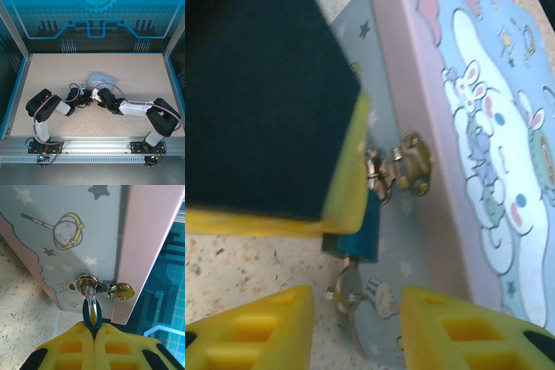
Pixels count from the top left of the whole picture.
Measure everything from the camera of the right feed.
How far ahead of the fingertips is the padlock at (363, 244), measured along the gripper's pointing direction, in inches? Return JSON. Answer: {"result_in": 0.4}
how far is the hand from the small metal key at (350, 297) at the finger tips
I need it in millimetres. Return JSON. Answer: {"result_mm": 8}
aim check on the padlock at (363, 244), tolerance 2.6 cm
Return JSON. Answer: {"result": true}
